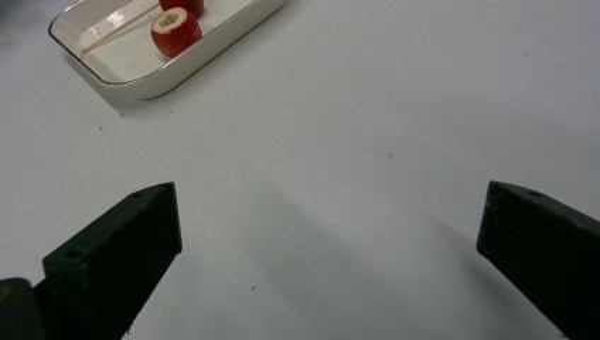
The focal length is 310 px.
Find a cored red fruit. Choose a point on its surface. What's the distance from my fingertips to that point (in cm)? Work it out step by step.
Where the fingertips would meet: at (323, 187), depth ~ 11.2 cm
Cored red fruit: at (176, 27), depth ~ 18.5 cm
Ahead = object depth - fingertip depth = 18.5 - 11.2 = 7.3 cm
Right of the fingertips ~ -8.3 cm
Down from the fingertips ~ -9.2 cm
Straight-line distance = sqrt(ahead**2 + right**2 + down**2) = sqrt(7.3**2 + (-8.3)**2 + (-9.2)**2) = 14.4 cm
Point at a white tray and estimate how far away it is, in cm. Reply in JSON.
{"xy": [128, 65], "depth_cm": 20.9}
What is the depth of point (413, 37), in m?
0.173
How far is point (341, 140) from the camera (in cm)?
14.2
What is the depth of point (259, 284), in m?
0.113
